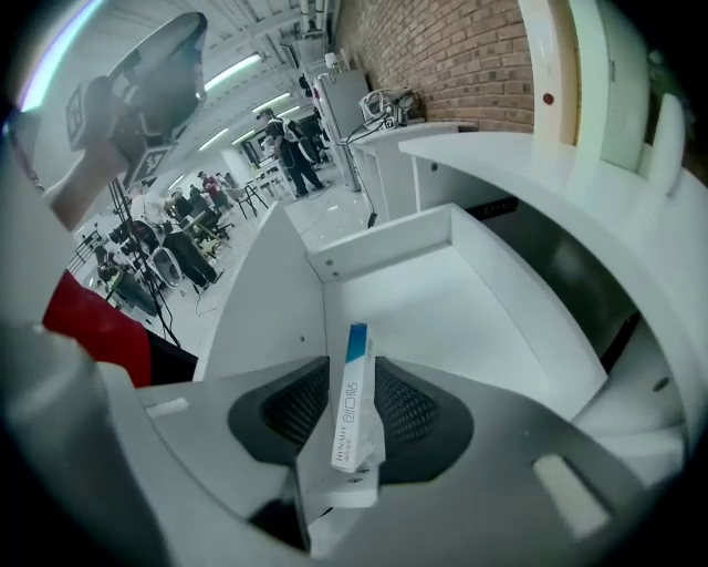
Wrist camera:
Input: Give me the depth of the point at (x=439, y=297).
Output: 23.9 cm.
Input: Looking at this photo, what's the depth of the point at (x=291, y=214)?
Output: 241.7 cm from the camera.
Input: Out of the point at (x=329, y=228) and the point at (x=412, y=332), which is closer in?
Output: The point at (x=412, y=332) is closer.
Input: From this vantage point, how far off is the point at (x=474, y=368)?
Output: I'd estimate 16.3 cm.
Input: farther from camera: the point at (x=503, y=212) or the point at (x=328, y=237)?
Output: The point at (x=328, y=237).
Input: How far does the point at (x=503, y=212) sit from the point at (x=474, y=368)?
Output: Somewhere around 35.9 cm.
